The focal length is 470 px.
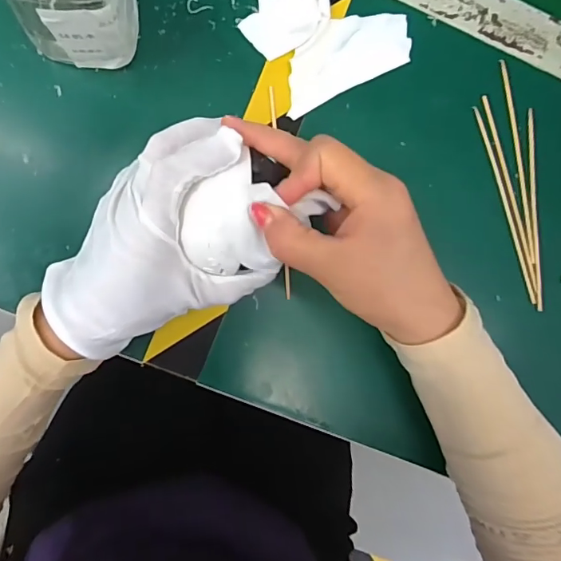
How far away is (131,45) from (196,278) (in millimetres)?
148

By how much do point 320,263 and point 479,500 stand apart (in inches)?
7.27

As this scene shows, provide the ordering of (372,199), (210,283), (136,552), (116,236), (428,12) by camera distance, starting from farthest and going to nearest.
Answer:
(136,552), (428,12), (210,283), (116,236), (372,199)

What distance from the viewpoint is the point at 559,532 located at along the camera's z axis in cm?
28.5

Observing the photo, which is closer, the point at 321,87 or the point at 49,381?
the point at 49,381

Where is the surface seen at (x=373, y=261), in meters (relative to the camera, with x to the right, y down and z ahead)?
(0.041, -0.010, 0.221)

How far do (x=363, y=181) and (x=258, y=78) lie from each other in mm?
139

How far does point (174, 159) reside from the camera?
21.3 centimetres

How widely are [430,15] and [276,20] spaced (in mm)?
114

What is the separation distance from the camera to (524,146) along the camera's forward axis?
0.352 metres

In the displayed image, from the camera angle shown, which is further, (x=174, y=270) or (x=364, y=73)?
(x=364, y=73)

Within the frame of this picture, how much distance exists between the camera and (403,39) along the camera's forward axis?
0.320m

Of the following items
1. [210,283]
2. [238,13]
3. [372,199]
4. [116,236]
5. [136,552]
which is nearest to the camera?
[372,199]

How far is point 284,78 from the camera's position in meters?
0.304

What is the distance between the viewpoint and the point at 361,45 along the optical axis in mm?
312

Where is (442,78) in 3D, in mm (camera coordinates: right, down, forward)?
(115, -146, 333)

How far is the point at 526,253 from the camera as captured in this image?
0.361 meters

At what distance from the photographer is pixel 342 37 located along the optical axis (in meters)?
0.308

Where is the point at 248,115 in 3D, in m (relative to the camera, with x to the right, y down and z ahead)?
(-0.022, -0.112, 0.303)

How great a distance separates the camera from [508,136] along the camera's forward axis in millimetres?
349

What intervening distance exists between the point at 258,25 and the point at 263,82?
0.039 m

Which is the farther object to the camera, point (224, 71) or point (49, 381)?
point (224, 71)

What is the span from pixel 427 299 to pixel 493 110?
0.633 feet
